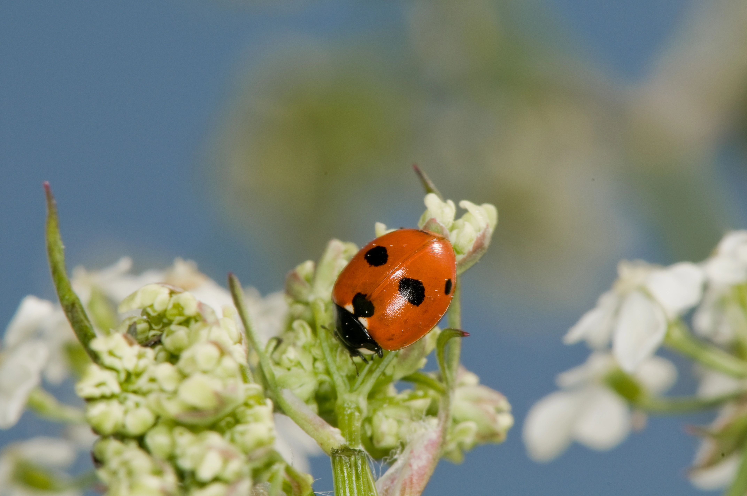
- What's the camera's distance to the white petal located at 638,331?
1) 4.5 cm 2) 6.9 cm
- 2
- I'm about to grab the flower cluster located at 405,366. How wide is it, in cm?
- 1.0 cm
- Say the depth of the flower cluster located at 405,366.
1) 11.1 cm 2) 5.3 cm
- 2
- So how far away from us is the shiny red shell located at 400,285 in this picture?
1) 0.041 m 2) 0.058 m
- 2
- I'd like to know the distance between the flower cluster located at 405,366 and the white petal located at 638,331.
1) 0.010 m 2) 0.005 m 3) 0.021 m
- 3
